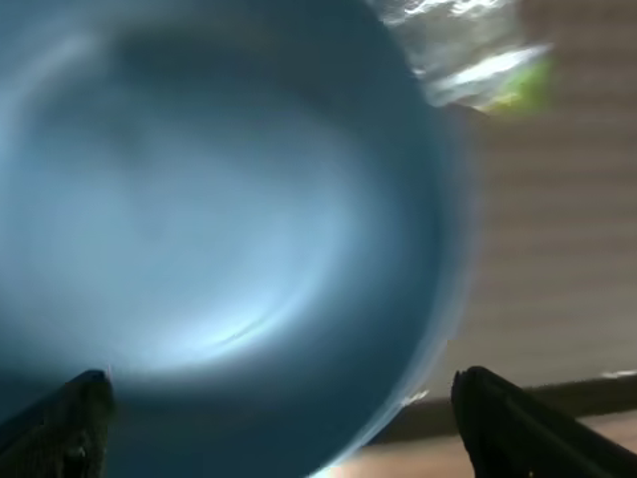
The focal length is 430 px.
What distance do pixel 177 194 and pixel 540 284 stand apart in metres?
0.18

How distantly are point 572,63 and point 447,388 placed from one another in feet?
0.53

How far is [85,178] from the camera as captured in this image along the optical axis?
159 mm

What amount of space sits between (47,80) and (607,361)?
0.29m

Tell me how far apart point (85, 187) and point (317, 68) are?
3.94 inches

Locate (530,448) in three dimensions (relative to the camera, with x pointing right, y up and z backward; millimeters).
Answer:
(31, -31, -65)

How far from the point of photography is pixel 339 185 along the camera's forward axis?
0.582ft

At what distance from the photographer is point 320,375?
171 mm

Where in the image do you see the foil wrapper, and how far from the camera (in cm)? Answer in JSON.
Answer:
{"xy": [478, 61], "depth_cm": 18.7}

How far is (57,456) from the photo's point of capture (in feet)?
0.24

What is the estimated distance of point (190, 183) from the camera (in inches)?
6.69

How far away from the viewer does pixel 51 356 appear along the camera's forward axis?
16.4cm

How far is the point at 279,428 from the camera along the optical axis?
0.16m

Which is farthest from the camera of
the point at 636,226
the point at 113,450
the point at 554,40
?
the point at 636,226

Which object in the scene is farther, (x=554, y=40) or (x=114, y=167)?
(x=554, y=40)

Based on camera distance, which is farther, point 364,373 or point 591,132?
point 591,132

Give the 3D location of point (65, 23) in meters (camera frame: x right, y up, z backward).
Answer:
(-0.089, 0.076, -0.143)

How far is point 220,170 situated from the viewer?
0.563 feet
